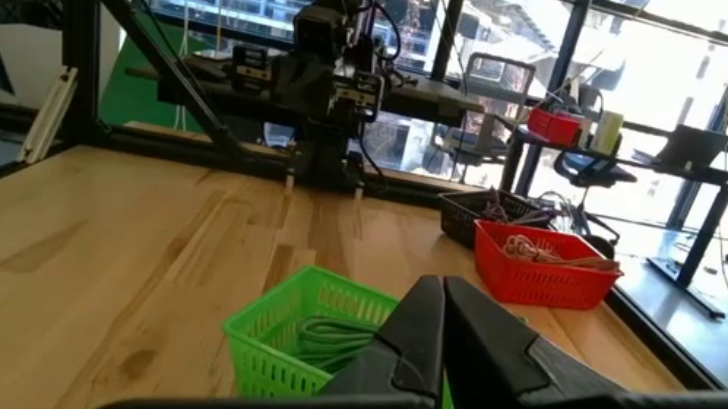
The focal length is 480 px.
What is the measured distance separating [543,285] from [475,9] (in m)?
3.331

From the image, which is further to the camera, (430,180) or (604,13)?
(604,13)

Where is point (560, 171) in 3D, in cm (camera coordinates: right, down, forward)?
(137.3, -22.9, 320.2)

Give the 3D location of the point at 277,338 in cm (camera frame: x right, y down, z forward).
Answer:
(-6.3, 9.8, 34.9)

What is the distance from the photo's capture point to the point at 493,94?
3422 millimetres

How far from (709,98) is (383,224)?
4.080m

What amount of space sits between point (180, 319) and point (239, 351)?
0.114 metres

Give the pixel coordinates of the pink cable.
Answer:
(547, 253)

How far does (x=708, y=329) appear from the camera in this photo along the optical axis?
2526mm

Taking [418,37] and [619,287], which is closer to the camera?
[619,287]

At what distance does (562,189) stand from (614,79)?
37.06 inches

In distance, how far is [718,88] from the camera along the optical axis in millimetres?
3543

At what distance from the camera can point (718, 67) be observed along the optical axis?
349.7 cm

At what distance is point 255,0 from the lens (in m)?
3.315

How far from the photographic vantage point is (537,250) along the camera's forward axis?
0.513 m

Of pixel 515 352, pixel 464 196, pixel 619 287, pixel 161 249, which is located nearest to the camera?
pixel 515 352

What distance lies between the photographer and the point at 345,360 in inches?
12.52

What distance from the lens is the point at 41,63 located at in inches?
118.18
